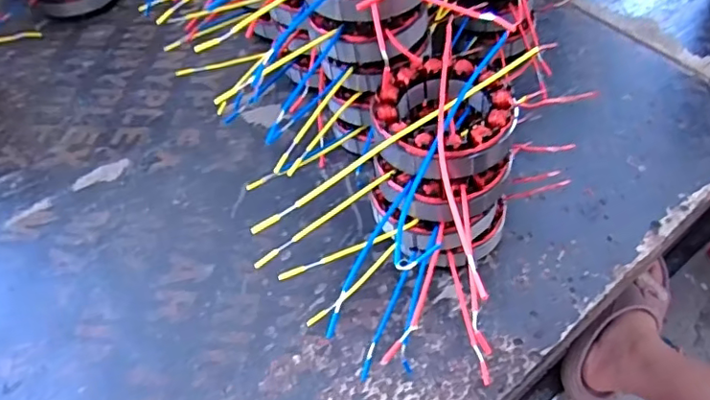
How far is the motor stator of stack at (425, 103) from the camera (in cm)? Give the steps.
Endpoints: (371, 117), (517, 117)
Actual size ≈ 9.0 cm
Apparent size = 517 - 371 = 146 px
Focal length ≈ 550 px
Distance from the camera = focal length × actual size / apparent size = 550 × 9.0 / 146 = 33.9 cm
